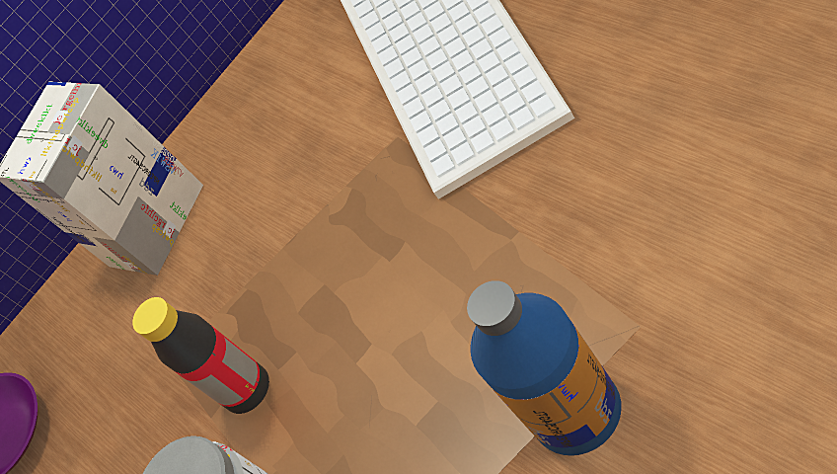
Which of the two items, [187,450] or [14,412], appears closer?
[187,450]

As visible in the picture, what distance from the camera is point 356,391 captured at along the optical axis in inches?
34.11

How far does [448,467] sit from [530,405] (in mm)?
128

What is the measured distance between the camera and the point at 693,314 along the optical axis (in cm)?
78.0

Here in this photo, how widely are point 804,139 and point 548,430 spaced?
0.29 metres

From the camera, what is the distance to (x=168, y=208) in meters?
1.03

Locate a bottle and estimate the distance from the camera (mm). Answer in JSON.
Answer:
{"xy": [542, 368], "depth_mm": 671}

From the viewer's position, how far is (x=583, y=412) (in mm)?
720

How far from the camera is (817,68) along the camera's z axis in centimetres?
84.2

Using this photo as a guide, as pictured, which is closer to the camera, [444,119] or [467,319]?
[467,319]

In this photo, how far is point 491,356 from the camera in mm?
675

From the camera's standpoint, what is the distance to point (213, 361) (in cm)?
84.6

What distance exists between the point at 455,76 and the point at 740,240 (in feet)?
0.99

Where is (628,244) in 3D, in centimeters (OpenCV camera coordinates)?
(15.6, 0.6, 83.2)

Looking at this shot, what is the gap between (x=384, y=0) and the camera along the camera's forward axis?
1.07 meters

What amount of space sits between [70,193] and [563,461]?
46.4cm

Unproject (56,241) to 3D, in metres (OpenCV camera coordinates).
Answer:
(-0.427, 0.005, 1.319)
